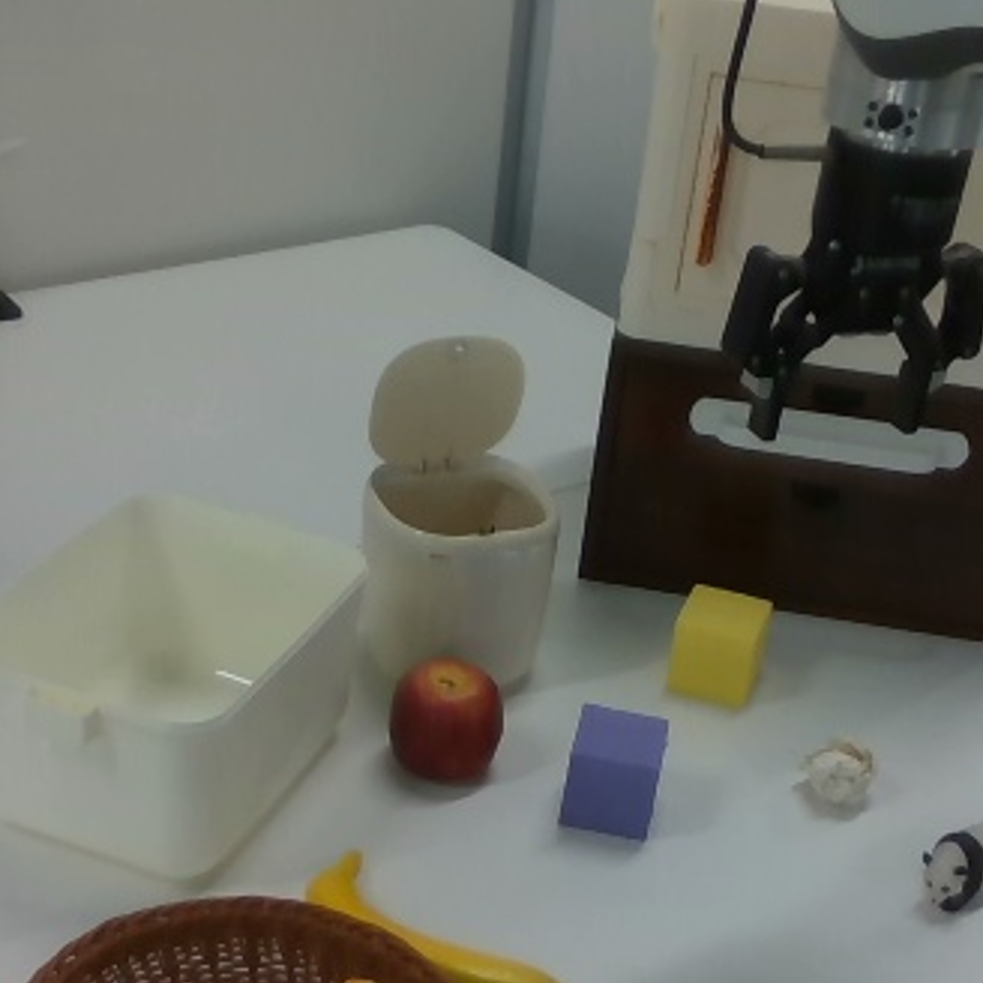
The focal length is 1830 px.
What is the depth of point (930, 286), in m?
0.987
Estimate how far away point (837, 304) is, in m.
0.969
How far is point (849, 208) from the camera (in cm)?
93.8
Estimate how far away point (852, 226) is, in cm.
94.0
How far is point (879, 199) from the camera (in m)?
0.928
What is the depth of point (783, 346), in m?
0.999
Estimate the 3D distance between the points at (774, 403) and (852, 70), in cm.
17.7
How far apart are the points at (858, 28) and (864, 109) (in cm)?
12.5
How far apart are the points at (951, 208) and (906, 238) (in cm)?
2.9
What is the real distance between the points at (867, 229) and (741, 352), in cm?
9.0
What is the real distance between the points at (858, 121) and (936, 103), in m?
0.039
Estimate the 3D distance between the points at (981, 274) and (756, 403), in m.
0.139
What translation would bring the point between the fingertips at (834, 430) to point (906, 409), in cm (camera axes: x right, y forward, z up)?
4.2, 0.6, 1.3
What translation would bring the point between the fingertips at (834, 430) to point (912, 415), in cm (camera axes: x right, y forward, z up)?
4.4, 0.1, 0.9
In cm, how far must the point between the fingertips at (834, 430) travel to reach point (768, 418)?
5.0
